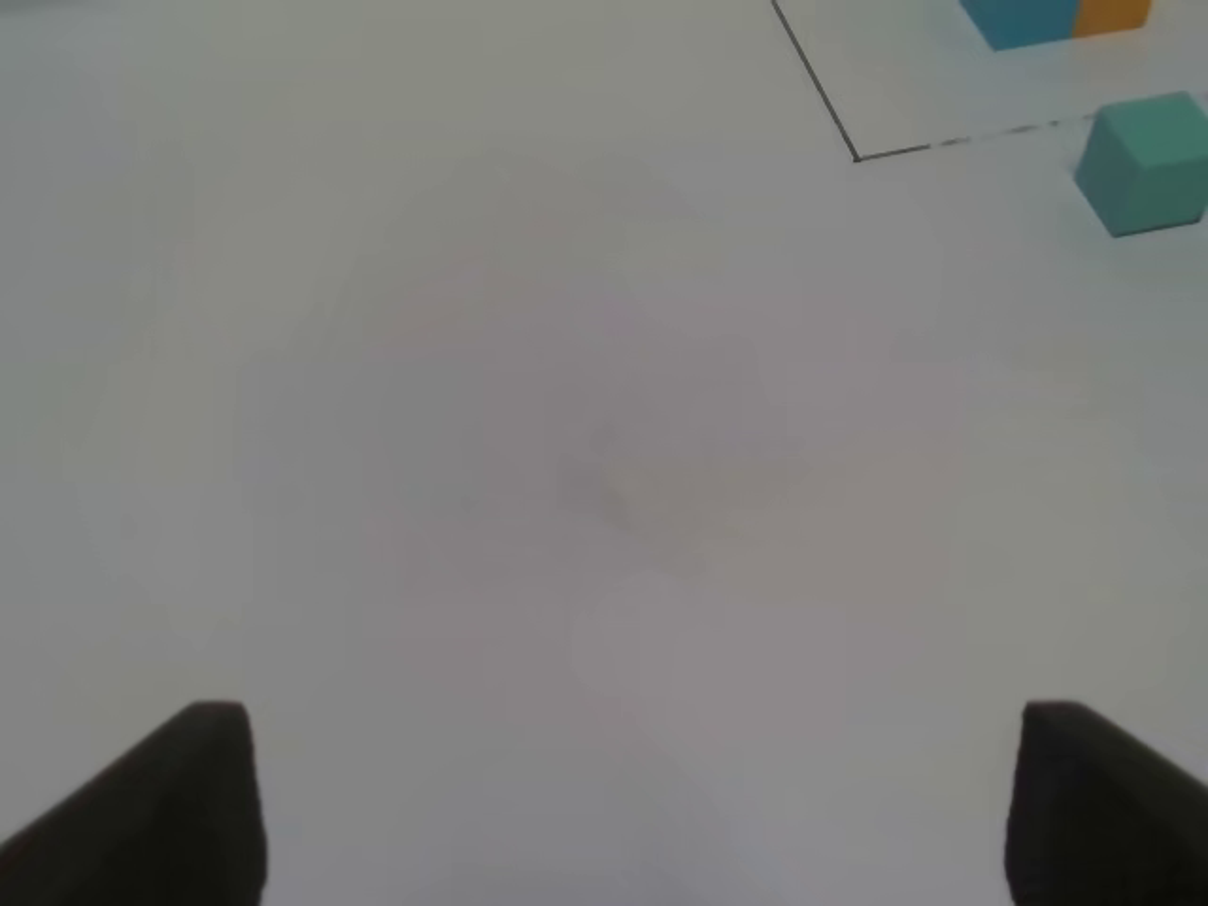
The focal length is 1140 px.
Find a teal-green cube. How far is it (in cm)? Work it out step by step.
Pixel: (1142, 170)
Opposite edges: (1133, 102), (1156, 228)
Span in pixels = sqrt((1156 - 1133)**2 + (228 - 102)**2) = 128 px
Physical span ~ 5.4 cm
Distance = focal length * physical span / span in pixels = 1140 * 5.4 / 128 = 48.1 cm
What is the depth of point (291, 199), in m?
0.521
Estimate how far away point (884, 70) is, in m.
0.574
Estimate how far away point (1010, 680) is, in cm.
37.3
